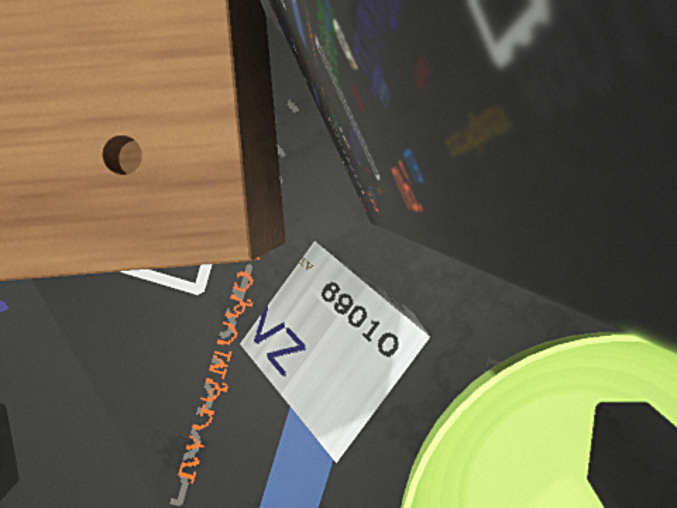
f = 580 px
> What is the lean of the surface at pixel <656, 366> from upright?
45 degrees.
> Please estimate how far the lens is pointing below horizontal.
86 degrees.
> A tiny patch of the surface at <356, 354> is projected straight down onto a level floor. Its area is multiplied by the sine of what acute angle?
46 degrees.
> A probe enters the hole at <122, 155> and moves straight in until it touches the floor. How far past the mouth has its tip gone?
0.9 centimeters.
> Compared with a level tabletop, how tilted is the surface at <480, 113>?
90 degrees.
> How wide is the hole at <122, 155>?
0.9 centimeters.
